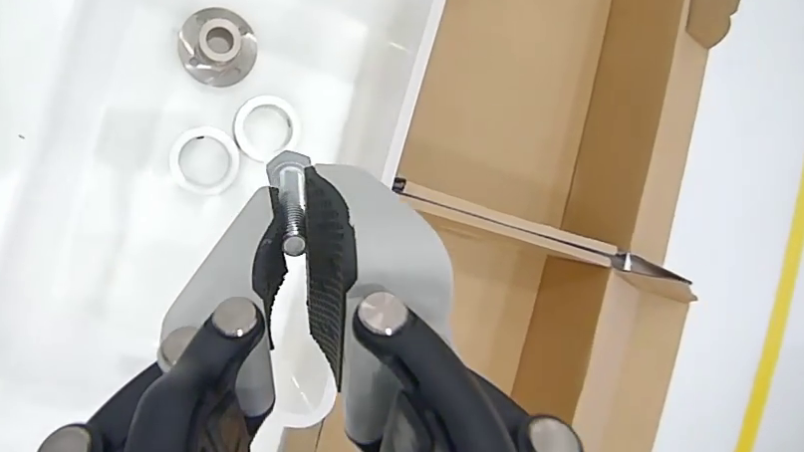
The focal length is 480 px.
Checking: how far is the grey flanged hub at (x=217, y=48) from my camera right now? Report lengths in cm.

34.2

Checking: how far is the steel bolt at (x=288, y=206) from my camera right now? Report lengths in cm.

12.5

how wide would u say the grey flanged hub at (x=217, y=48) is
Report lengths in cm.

5.5

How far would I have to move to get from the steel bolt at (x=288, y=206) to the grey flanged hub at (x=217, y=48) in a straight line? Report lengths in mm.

254

